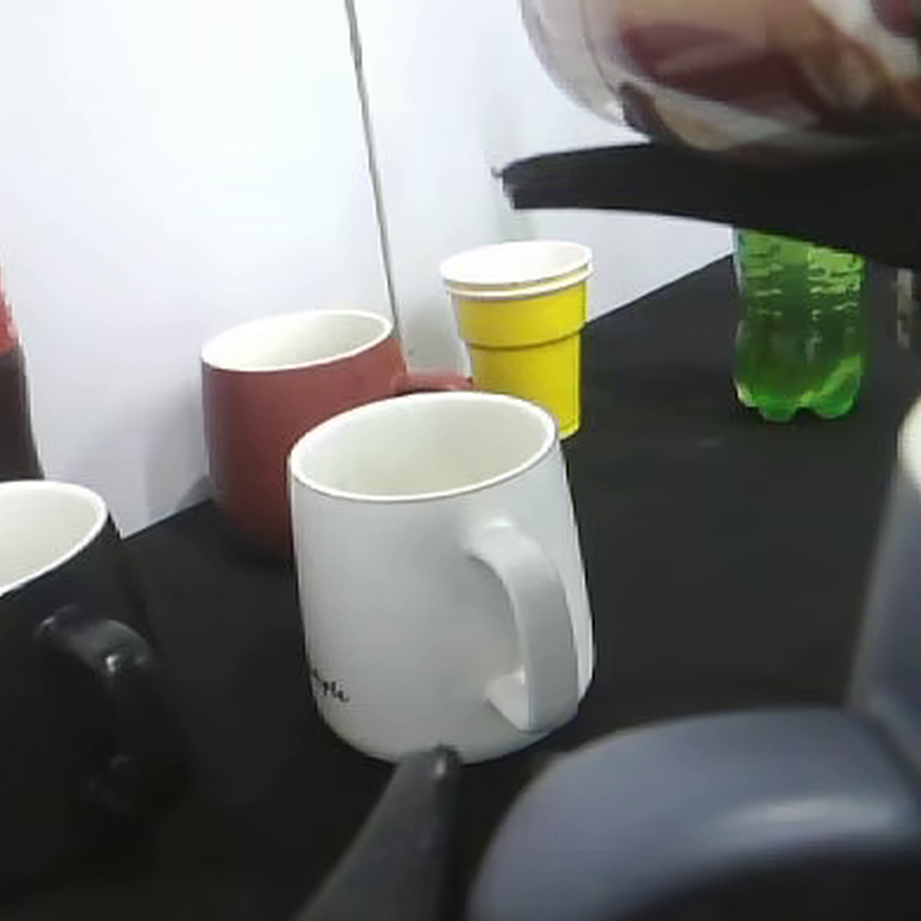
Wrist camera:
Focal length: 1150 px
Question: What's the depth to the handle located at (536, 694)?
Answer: 29.6 cm

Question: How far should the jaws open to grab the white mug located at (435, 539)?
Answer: 8.3 cm

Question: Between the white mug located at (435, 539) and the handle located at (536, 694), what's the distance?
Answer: 4.9 cm

